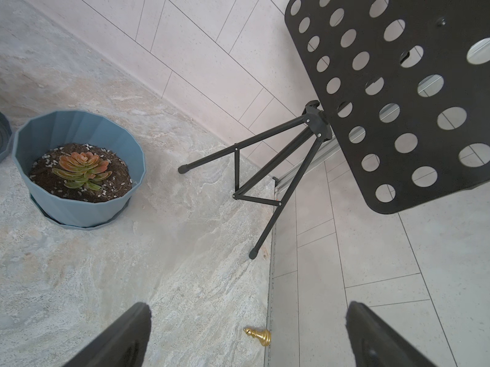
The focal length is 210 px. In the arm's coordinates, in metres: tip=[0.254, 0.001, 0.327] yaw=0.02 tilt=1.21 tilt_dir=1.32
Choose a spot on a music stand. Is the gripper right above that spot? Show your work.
Music stand: at (408, 95)
Going straight down, the gripper lands at: (120, 348)
Error right in the picture ≈ 0.171 m
Error up in the picture ≈ 0.228 m
Picture right, in the arm's axes = (cos(yaw), sin(yaw)) = (cos(0.02), sin(0.02)) = (1.000, 0.020)
Picture up, in the arm's axes = (-sin(yaw), cos(yaw)) = (-0.020, 1.000)
Move = error right * picture right + error up * picture up = 0.171 * (1.000, 0.020) + 0.228 * (-0.020, 1.000) = (0.166, 0.231) m
Target = tip + move = (0.254, 0.001) + (0.166, 0.231) = (0.420, 0.232) m
Length of the move = sqrt(0.166^2 + 0.231^2) = 0.284 m
Lined up (within 0.02 m)? 0.284 >= 0.02, so no
